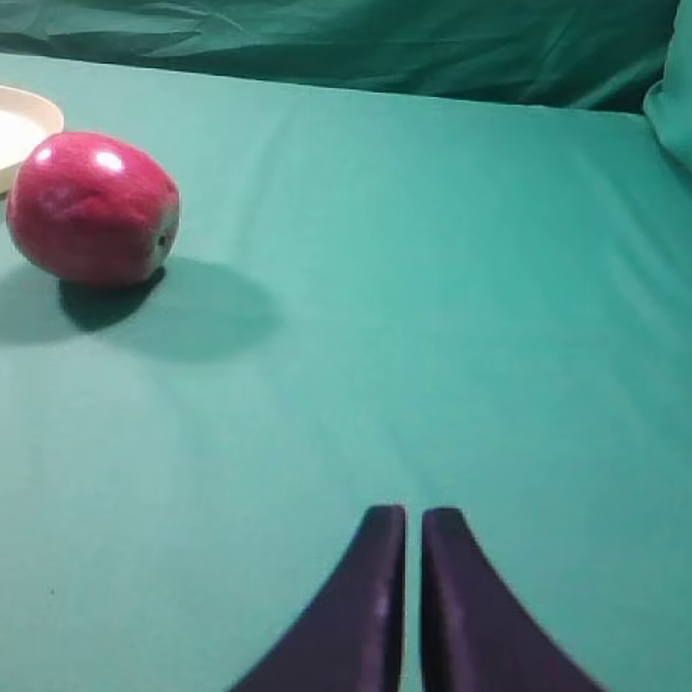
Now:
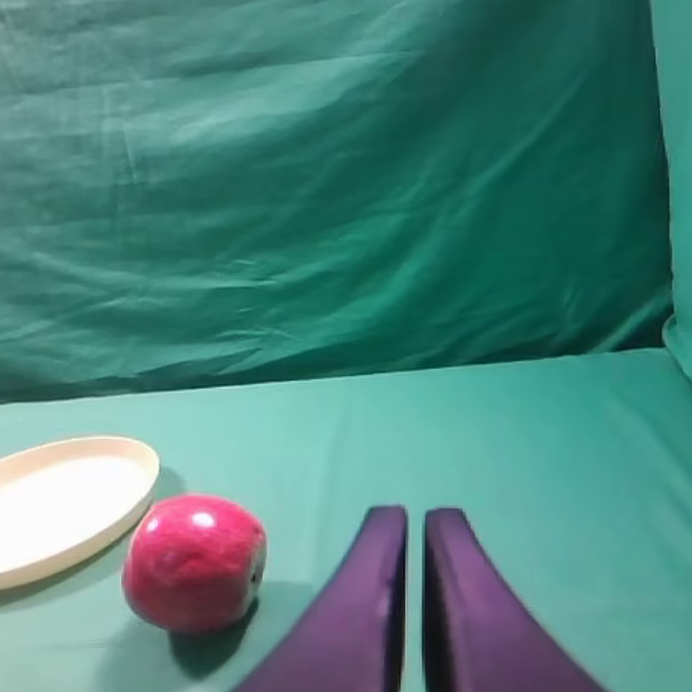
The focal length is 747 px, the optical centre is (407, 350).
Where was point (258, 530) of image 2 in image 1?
[172, 188]
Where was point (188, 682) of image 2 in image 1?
[77, 332]
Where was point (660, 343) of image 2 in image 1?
[640, 110]
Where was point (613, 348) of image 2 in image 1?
[590, 107]
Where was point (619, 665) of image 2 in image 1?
[539, 380]
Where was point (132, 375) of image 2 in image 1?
[44, 37]
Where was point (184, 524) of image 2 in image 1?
[84, 156]
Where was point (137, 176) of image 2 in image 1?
out of view
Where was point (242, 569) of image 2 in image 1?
[148, 223]
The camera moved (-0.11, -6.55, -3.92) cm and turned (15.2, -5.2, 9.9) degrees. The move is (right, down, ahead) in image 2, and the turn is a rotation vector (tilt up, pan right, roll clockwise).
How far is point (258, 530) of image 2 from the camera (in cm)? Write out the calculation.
Match in image 1: (172, 188)
Lens distortion: small
Corrected for the turn = (172, 188) rotated by (-15.2, 5.2, -9.9) degrees = (241, 425)
Parallax in y = 425 − 530 = -105 px
Pixels from centre = 425 − 350 = 75 px
Depth = (focal length × move down − pixels from centre × move ahead) / parallax = (747 × (-6.55) − 75 × (-3.92)) / (-105) = (-4892.85 − (-294)) / (-105) = -4598.85 / (-105) = 43.8 cm
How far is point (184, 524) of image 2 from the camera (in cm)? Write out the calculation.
Match in image 1: (84, 156)
Lens distortion: small
Corrected for the turn = (84, 156) rotated by (-15.2, 5.2, -9.9) degrees = (158, 410)
Parallax in y = 410 − 524 = -114 px
Pixels from centre = 410 − 350 = 60 px
Depth = (focal length × move down − pixels from centre × move ahead) / parallax = (747 × (-6.55) − 60 × (-3.92)) / (-114) = (-4892.85 − (-235.2)) / (-114) = -4657.65 / (-114) = 40.9 cm
